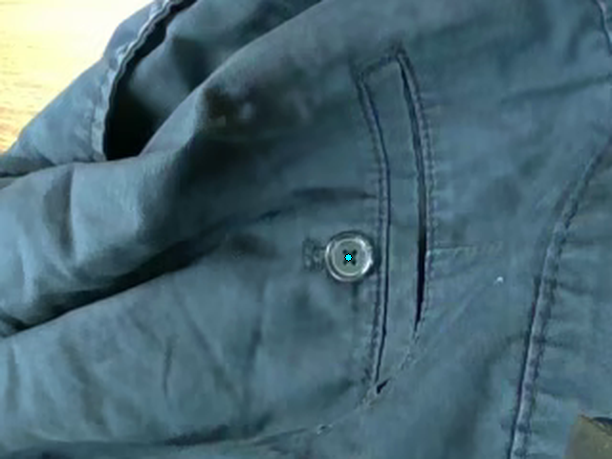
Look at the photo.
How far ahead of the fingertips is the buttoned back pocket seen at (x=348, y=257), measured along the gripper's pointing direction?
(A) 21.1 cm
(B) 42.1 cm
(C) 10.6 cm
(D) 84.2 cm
C
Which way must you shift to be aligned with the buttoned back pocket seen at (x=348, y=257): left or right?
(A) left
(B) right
B
